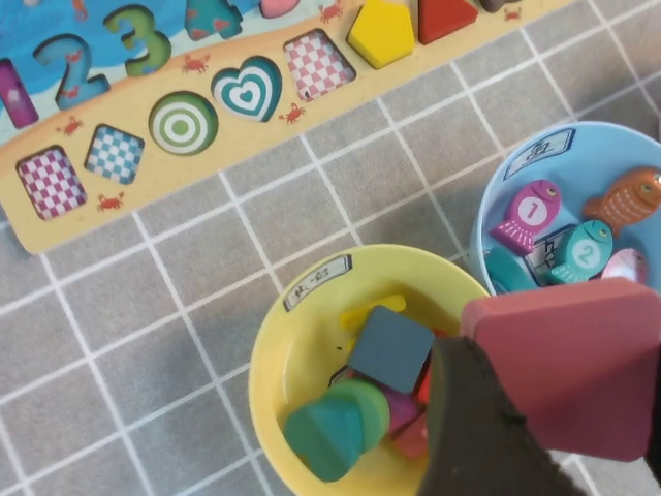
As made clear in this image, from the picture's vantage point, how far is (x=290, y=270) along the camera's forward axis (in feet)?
1.038

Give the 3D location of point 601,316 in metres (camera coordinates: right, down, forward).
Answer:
(0.048, 0.011, 0.113)

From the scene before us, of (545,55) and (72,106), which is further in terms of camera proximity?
(545,55)

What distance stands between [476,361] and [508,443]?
0.028 meters

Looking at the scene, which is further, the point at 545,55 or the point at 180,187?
the point at 545,55

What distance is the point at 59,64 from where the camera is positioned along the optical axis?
0.320 meters

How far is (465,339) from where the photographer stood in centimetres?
11.6

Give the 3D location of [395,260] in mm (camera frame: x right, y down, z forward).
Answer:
(28, 3, 284)

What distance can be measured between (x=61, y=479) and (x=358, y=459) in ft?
0.443

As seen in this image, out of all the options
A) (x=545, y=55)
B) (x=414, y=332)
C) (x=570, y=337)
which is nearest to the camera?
(x=570, y=337)

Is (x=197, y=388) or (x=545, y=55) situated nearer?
(x=197, y=388)

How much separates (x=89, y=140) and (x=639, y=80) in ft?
0.986

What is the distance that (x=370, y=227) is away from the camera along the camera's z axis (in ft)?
1.067

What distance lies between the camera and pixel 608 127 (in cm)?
30.1

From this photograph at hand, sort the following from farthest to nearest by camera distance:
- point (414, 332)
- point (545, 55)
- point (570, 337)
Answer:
point (545, 55) > point (414, 332) > point (570, 337)

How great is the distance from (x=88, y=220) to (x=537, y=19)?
0.873 feet

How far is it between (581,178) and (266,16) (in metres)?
0.186

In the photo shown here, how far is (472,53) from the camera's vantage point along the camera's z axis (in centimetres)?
34.9

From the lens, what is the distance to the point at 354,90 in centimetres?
33.4

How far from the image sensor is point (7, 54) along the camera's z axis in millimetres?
317

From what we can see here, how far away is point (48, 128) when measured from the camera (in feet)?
1.025

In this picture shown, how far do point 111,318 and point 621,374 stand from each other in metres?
0.246

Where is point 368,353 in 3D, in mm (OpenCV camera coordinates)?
(16, 45, 283)
